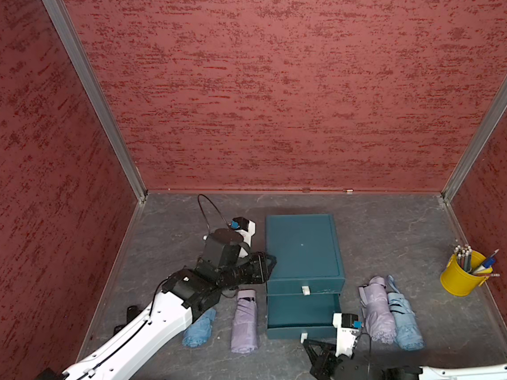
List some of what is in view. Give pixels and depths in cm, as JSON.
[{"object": "pens in cup", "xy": [464, 253], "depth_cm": 85.5}, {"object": "yellow pen cup", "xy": [458, 281], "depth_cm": 92.1}]
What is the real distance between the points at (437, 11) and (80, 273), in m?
1.158
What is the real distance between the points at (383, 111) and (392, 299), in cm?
57.2
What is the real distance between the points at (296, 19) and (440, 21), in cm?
36.3
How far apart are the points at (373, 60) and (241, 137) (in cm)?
46.2
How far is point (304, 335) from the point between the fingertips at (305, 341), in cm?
1.6
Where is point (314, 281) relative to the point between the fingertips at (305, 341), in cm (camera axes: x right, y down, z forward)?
2.3, -14.1, 0.9
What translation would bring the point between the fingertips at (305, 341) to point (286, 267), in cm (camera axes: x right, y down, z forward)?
-4.4, -17.5, 0.5
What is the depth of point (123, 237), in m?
1.157
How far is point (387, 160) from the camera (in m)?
1.157
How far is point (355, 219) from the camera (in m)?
1.160
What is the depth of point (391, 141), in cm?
109.3
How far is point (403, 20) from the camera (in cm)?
80.2
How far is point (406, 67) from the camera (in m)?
0.894
